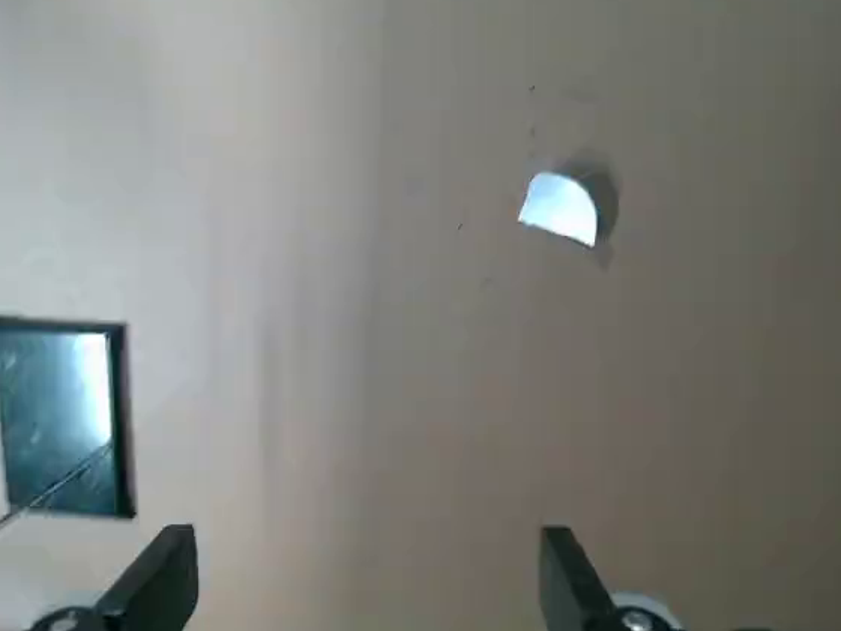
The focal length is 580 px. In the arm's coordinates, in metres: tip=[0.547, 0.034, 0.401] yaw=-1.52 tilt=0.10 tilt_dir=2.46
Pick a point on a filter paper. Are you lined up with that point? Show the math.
Filter paper: pixel (560, 208)
Spot straight below the gripper: (425, 306)
Error right in the picture: about 0.119 m
Error up in the picture: about 0.090 m
Picture right, in the arm's axes = (cos(yaw), sin(yaw)) = (cos(-1.52), sin(-1.52)) = (0.051, -0.999)
Picture up, in the arm's axes = (-sin(yaw), cos(yaw)) = (0.999, 0.051)
Move = error right * picture right + error up * picture up = 0.119 * (0.051, -0.999) + 0.090 * (0.999, 0.051) = (0.096, -0.114) m
Goal = tip + move = (0.547, 0.034) + (0.096, -0.114) = (0.643, -0.080) m
Distance to move = sqrt(0.096^2 + (-0.114)^2) = 0.149 m
Lined up (within 0.02 m)? 0.149 >= 0.02, so no
